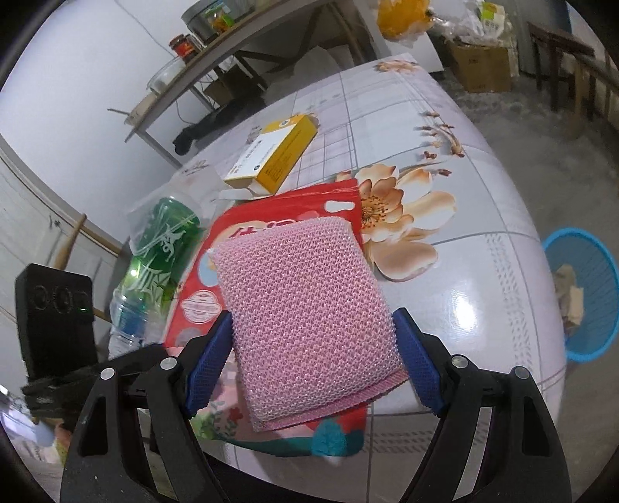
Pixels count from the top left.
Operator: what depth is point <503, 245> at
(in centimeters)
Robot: ~10.9 cm
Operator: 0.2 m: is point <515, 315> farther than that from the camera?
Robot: No
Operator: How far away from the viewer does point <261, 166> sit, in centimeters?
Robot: ~22.3 cm
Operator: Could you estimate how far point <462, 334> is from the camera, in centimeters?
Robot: ~9.9 cm
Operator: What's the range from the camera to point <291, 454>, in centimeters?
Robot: ~10.0 cm
